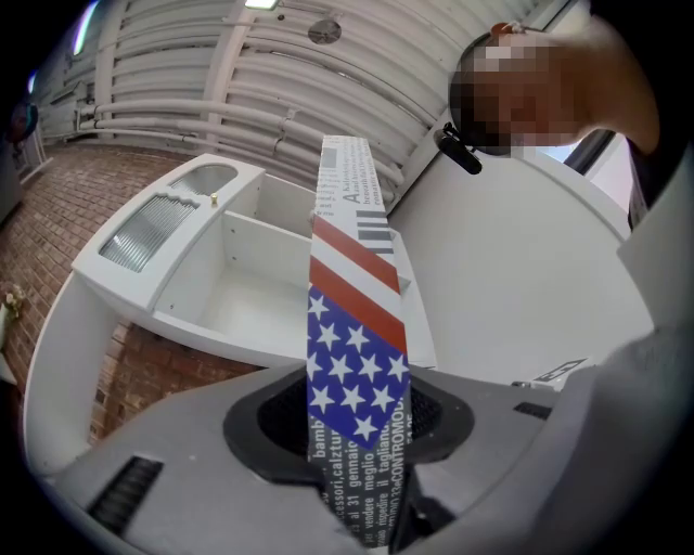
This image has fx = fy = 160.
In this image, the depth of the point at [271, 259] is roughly 0.541 m.
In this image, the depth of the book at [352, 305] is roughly 0.080 m.
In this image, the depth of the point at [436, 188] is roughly 1.145 m.
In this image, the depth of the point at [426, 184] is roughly 1.259 m.
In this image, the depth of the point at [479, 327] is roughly 0.623 m.
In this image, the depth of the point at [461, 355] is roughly 0.657 m.
